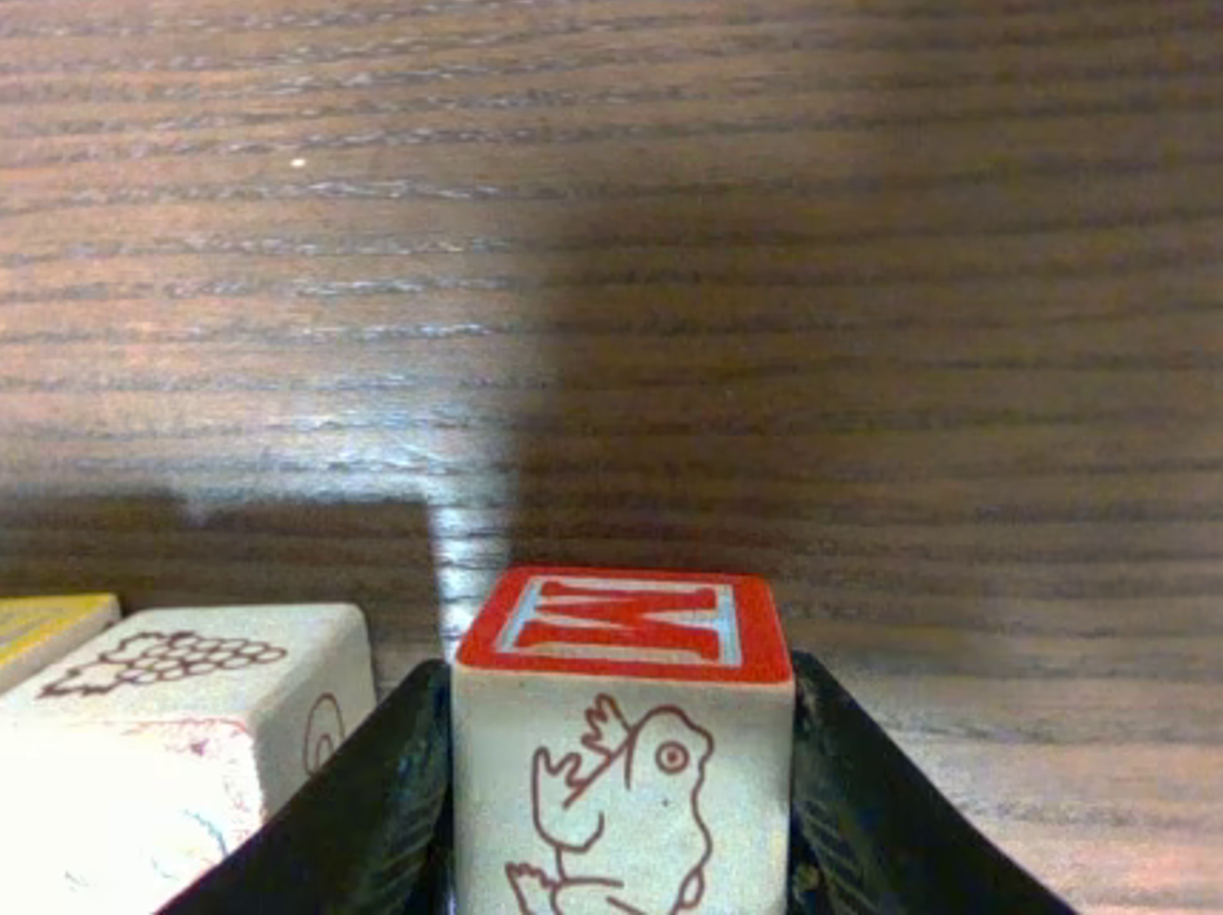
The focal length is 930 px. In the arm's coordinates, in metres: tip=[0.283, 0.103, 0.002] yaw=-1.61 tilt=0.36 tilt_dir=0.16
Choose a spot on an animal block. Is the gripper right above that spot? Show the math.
Animal block: at (625, 674)
Going straight down, the gripper lands at: (599, 736)
Error right in the image: about 0.004 m
Error up in the image: about 0.011 m
Image right, in the arm's axes = (cos(yaw), sin(yaw)) = (cos(-1.61), sin(-1.61)) = (-0.039, -0.999)
Image up, in the arm's axes = (-sin(yaw), cos(yaw)) = (0.999, -0.039)
Move = error right * image right + error up * image up = 0.004 * (-0.039, -0.999) + 0.011 * (0.999, -0.039) = (0.011, -0.004) m
Target = tip + move = (0.283, 0.103) + (0.011, -0.004) = (0.294, 0.099) m
Distance to move = sqrt(0.011^2 + (-0.004)^2) = 0.012 m
Lined up (within 0.02 m)? 0.012 < 0.02, so yes
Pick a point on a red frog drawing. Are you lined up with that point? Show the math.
Red frog drawing: at (620, 825)
Going straight down, the gripper lands at: (599, 736)
Error right in the image: about 0.003 m
Error up in the image: about -0.001 m
Image right, in the arm's axes = (cos(yaw), sin(yaw)) = (cos(-1.61), sin(-1.61)) = (-0.039, -0.999)
Image up, in the arm's axes = (-sin(yaw), cos(yaw)) = (0.999, -0.039)
Move = error right * image right + error up * image up = 0.003 * (-0.039, -0.999) + (-0.001) * (0.999, -0.039) = (-0.001, -0.003) m
Target = tip + move = (0.283, 0.103) + (-0.001, -0.003) = (0.282, 0.100) m
Distance to move = sqrt((-0.001)^2 + (-0.003)^2) = 0.003 m
Lined up (within 0.02 m)? 0.003 < 0.02, so yes
